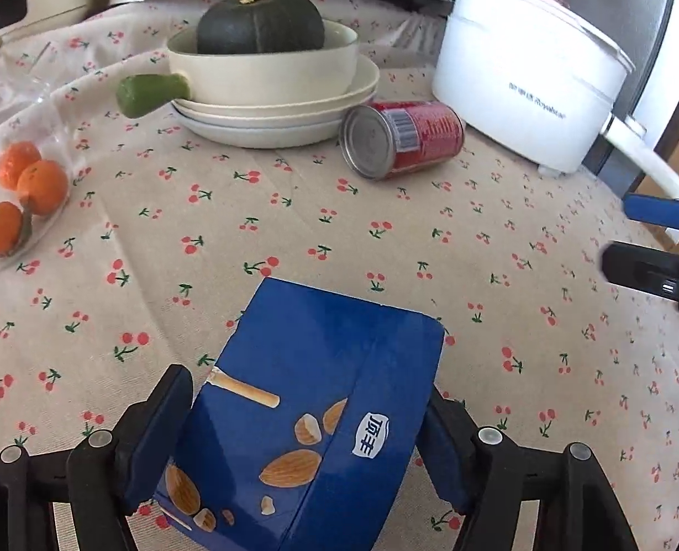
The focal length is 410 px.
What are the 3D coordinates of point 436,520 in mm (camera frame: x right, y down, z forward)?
(44, 100, 109)

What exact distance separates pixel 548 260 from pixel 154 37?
1.237 feet

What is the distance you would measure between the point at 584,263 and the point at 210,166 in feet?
0.978

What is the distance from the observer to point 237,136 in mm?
206

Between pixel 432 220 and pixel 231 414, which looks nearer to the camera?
pixel 231 414

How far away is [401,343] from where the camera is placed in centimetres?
9.5

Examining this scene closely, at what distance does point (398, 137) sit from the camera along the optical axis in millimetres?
191

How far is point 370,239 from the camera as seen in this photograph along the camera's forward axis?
196 mm

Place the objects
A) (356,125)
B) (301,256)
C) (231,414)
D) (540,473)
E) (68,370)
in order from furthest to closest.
1. (356,125)
2. (301,256)
3. (68,370)
4. (231,414)
5. (540,473)

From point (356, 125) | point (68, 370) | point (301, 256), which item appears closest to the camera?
point (68, 370)

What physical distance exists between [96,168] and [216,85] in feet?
0.343

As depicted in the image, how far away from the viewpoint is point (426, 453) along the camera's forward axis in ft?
0.263

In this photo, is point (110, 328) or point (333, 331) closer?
point (333, 331)

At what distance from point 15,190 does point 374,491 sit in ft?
0.836

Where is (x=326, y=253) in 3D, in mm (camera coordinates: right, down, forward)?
(-7, -12, 182)

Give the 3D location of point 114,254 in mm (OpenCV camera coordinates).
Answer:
(-119, -12, 151)

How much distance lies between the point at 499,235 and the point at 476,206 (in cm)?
2.9

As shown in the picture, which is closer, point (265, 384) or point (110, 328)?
point (265, 384)

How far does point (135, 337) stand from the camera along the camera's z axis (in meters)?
0.129

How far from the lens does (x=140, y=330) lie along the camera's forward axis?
132 millimetres

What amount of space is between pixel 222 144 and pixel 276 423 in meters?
0.207

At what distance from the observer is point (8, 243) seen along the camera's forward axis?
0.125 meters

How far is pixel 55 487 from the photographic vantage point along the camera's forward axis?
0.041 metres
